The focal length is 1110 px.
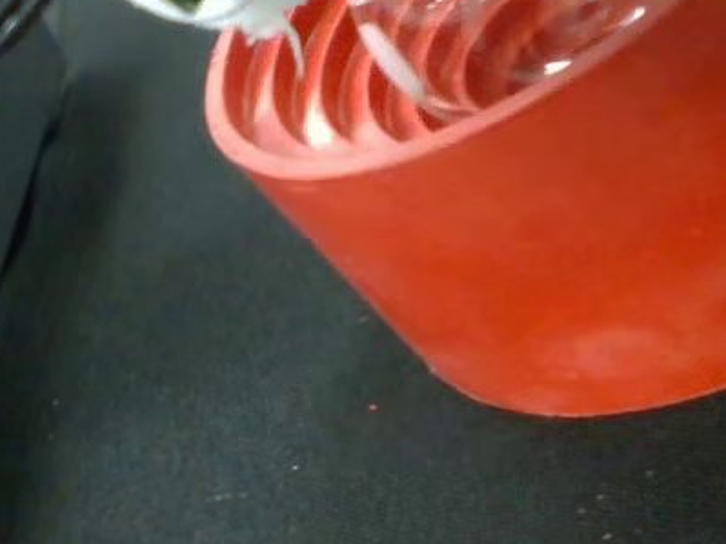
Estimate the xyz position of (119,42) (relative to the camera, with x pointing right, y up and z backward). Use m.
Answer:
(-0.077, 0.072, -0.353)

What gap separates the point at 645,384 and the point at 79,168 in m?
0.21

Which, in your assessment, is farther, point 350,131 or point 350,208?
point 350,131

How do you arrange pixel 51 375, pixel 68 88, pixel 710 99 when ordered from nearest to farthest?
pixel 710 99, pixel 51 375, pixel 68 88

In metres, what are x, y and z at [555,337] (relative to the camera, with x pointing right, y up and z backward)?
(0.023, -0.008, -0.133)

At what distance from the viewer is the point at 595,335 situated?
5.17 inches

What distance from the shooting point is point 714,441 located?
0.13m

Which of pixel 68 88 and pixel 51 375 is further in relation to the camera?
pixel 68 88

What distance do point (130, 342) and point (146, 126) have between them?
8.9cm

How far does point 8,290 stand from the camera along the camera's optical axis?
0.915 feet

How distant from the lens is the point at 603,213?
0.386 ft

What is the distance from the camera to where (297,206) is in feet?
0.44

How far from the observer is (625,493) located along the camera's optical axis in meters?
0.13

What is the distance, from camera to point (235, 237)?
22.9 centimetres

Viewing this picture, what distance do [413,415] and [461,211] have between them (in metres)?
0.05

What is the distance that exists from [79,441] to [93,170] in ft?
0.35

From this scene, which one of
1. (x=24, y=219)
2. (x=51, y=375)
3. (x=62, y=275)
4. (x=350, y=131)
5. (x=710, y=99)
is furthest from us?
(x=24, y=219)

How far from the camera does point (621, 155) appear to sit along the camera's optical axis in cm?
11.3

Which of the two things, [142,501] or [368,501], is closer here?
[368,501]

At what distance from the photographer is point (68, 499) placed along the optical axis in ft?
0.66

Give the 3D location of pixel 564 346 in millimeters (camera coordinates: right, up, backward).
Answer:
(24, -9, -134)

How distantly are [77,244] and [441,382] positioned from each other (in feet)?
0.45
